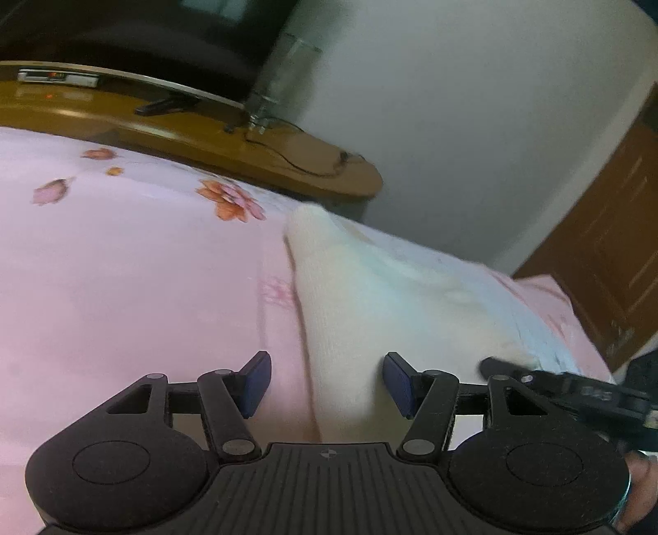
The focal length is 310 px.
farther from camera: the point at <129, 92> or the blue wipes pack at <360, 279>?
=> not in frame
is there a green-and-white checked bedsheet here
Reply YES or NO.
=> NO
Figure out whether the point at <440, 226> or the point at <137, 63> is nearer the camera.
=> the point at <137, 63>
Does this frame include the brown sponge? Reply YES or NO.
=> NO
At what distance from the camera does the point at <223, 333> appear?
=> approx. 16.2 centimetres
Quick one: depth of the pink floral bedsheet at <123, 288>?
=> approx. 14.3 centimetres
